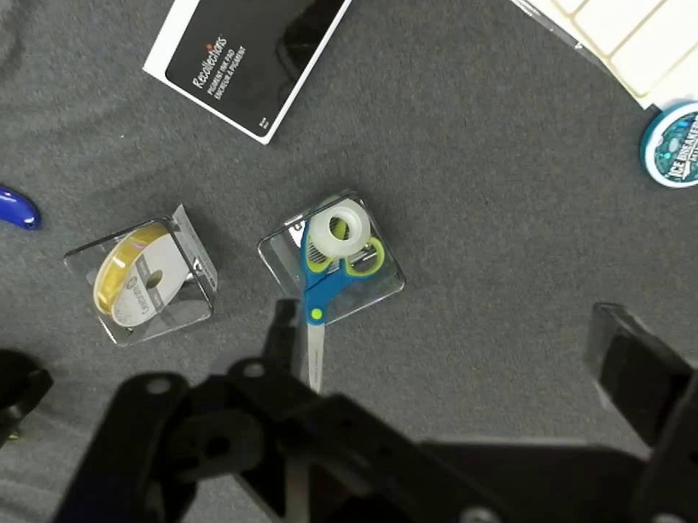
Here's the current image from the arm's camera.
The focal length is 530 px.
<question>Looking at this photo, what's the depth of the spot at <653, 153>?</question>
<answer>The depth is 490 mm.</answer>
<question>dist the spot at <108, 45> to the spot at <25, 468>?</question>
<answer>Around 505 mm, point to point.</answer>
<question>Depth reading at the spot at <25, 468>?</question>
<answer>Depth: 643 mm.</answer>
<question>Find the depth of the spot at <680, 131>.</question>
<answer>About 479 mm from the camera.</answer>
<question>Is the spot at <631, 251> set back farther from the camera than the spot at <108, 45>?</question>
<answer>Yep.</answer>
<question>How far back from the lens is the spot at <648, 54>?</question>
<answer>Roughly 471 mm from the viewpoint.</answer>
